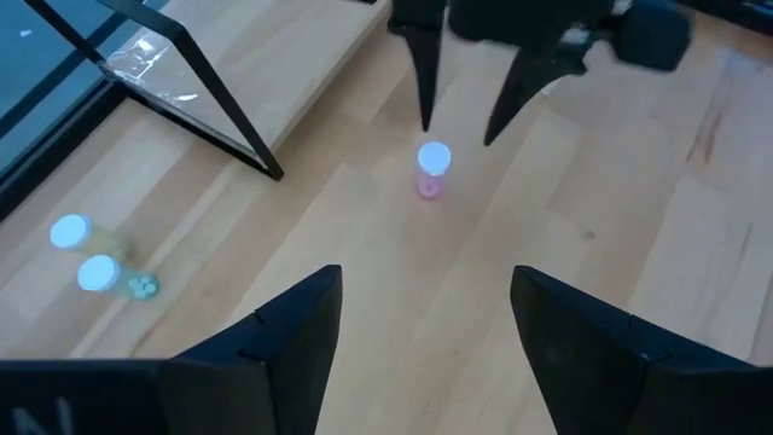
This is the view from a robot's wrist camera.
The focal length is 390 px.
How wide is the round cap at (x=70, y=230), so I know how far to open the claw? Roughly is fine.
3 centimetres.
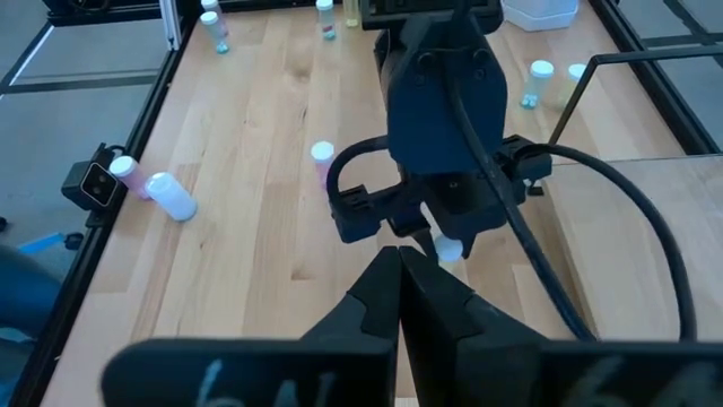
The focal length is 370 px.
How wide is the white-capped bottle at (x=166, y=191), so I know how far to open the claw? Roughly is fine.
3 centimetres.
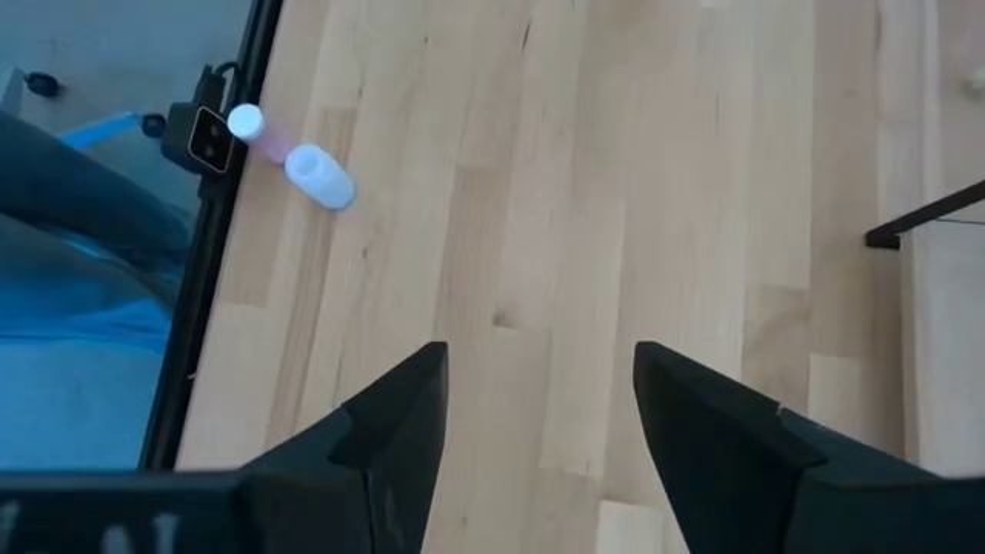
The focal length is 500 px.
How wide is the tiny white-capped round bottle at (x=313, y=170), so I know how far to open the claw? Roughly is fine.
3 centimetres.
